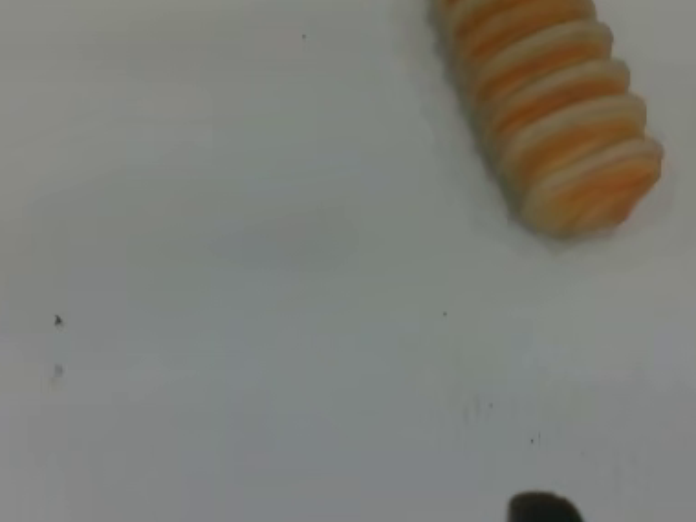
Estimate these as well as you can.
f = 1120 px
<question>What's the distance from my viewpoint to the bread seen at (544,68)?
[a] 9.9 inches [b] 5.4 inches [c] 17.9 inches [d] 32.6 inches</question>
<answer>[c]</answer>
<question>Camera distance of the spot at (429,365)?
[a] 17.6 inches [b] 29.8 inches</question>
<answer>[a]</answer>
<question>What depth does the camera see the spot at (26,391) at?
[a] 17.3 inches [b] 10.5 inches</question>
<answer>[a]</answer>
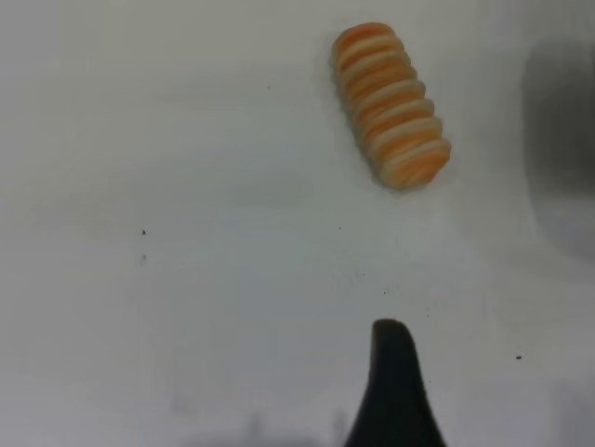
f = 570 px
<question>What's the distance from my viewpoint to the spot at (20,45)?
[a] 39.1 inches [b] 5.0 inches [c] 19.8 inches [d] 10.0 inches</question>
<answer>[c]</answer>
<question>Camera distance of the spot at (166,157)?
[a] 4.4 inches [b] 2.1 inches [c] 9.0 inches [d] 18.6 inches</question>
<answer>[d]</answer>
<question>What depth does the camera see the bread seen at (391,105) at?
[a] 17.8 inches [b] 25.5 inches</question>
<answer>[a]</answer>
